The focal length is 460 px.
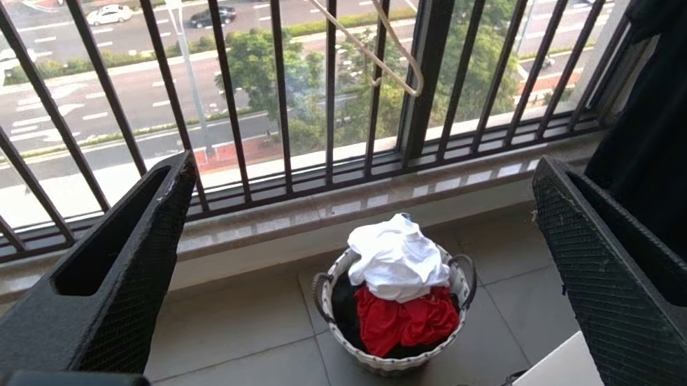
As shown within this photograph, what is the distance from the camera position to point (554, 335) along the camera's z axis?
152.3cm

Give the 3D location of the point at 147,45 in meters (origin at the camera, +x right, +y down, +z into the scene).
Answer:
(-0.430, -0.326, 0.969)

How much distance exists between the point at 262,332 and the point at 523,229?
1045 mm

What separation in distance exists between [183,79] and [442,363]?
114.9 cm

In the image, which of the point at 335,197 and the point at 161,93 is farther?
the point at 335,197

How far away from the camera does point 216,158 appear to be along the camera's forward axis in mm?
1319

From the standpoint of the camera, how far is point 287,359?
4.811 feet

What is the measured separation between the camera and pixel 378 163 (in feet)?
5.096

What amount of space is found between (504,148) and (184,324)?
1.268m

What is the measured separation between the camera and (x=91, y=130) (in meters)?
1.093

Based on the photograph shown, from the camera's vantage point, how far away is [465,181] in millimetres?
1584

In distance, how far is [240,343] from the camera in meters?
1.489

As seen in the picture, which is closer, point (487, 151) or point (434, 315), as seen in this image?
point (434, 315)

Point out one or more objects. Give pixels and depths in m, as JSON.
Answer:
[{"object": "laundry basket", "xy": [394, 363], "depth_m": 1.142}, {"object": "red garment", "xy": [406, 322], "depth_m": 1.166}]

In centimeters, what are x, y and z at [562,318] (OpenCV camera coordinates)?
(74.0, 42.4, 156.0)

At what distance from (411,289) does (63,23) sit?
3.207 ft

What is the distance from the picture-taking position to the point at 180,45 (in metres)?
1.000
